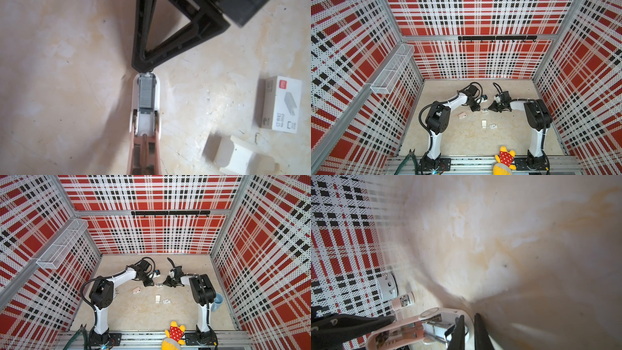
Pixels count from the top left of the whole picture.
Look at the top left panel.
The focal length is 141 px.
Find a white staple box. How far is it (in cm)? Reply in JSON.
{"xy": [280, 106], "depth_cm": 14.9}
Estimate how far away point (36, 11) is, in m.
0.142
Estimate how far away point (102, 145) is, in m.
0.146
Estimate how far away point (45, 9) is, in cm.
14.3
